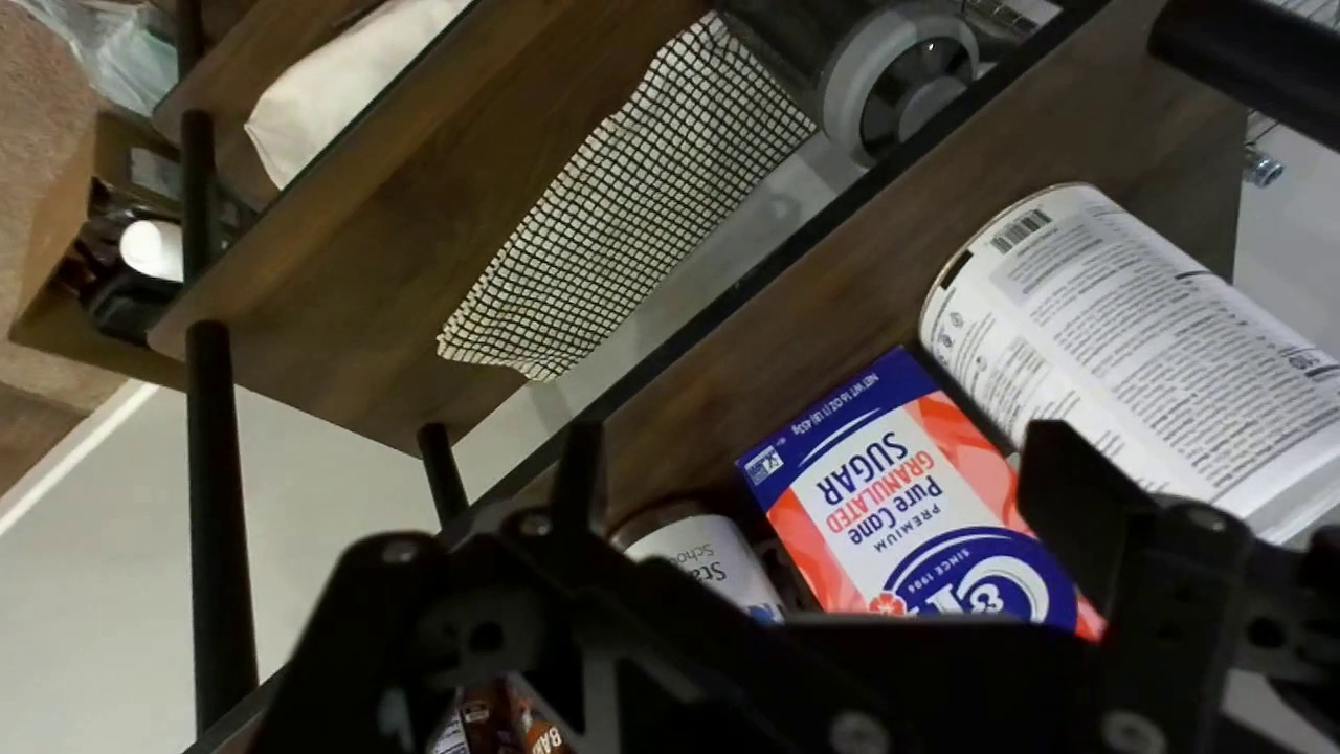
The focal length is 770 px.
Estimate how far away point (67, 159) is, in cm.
112.4
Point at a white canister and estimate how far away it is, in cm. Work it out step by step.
Position in the image: (1130, 346)
Edges: (960, 249), (1293, 486)
Apparent span = sqrt((1293 - 960)^2 + (486 - 249)^2) = 409 px
Physical span: about 14.2 cm
Depth = focal length * physical span / apparent span = 770 * 14.2 / 409 = 26.7 cm
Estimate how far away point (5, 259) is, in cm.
117.9
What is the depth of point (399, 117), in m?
0.56
